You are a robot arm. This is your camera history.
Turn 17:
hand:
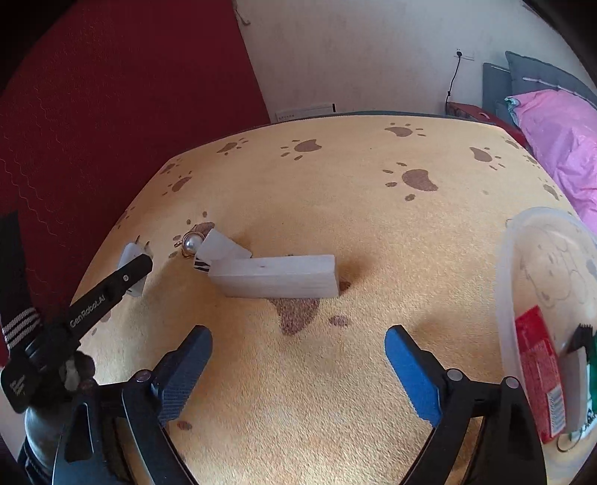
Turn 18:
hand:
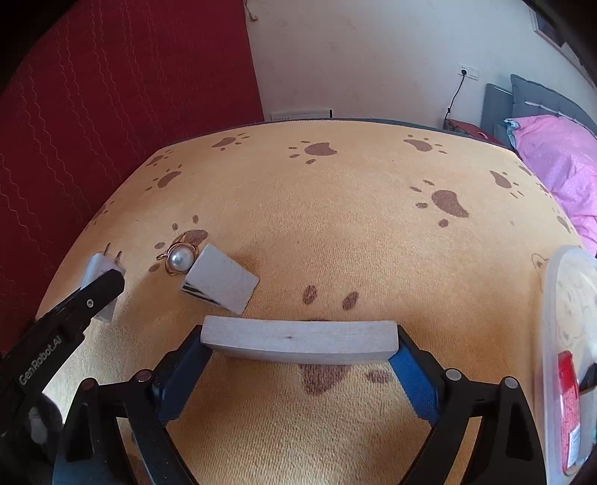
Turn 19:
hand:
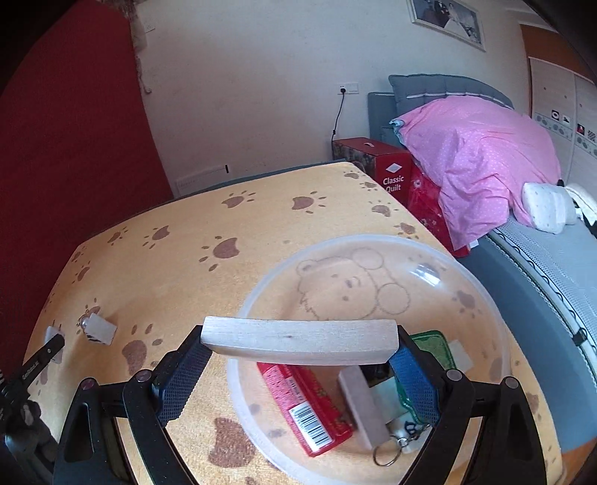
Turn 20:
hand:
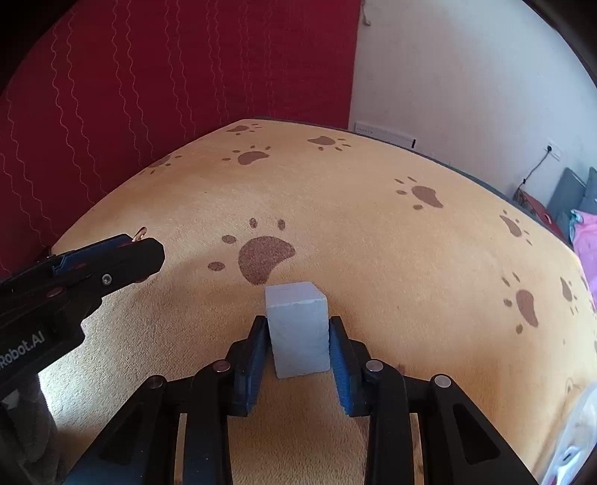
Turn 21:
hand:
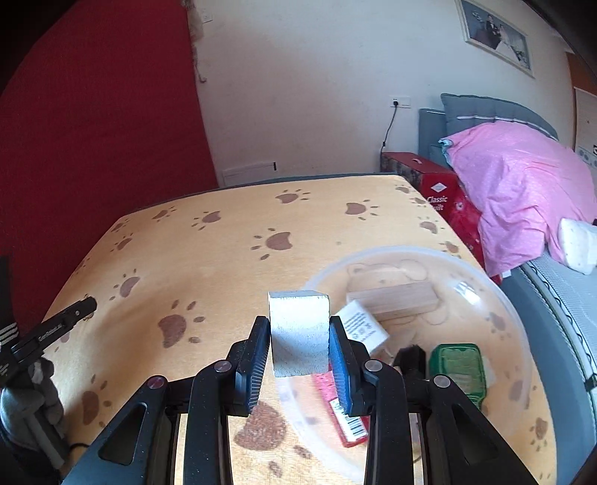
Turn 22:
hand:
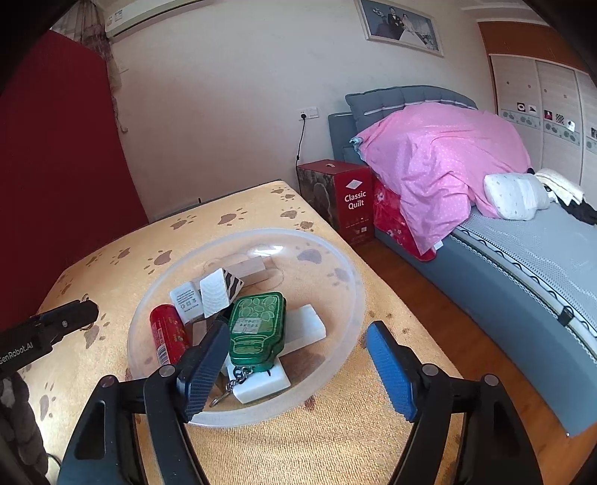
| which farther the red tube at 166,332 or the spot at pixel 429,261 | The spot at pixel 429,261 |
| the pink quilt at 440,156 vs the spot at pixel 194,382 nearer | The spot at pixel 194,382 |
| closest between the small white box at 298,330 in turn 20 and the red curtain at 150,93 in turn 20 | The small white box |
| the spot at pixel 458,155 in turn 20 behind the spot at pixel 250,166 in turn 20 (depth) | 0.811 m |
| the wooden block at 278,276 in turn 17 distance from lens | 0.144 m |
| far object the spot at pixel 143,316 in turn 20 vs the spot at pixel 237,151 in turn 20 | The spot at pixel 237,151 in turn 20 |
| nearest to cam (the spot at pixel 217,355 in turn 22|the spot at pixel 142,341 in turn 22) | The spot at pixel 217,355 in turn 22 |
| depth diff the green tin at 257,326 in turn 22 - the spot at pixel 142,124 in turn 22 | -0.970 m |
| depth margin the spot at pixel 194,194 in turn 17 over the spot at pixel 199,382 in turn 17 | 0.159 m |
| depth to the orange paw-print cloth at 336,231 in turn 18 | 0.172 m |
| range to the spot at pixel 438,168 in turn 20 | 0.284 m |
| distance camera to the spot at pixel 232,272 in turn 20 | 0.155 m |
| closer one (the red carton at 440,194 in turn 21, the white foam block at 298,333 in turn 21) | The white foam block |
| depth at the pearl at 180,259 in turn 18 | 0.153 m |
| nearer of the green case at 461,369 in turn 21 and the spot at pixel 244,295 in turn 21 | The green case at 461,369 in turn 21 |
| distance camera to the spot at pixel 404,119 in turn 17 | 0.311 m |
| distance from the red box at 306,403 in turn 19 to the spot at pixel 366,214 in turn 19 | 0.267 m |
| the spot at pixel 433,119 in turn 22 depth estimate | 0.988 m |
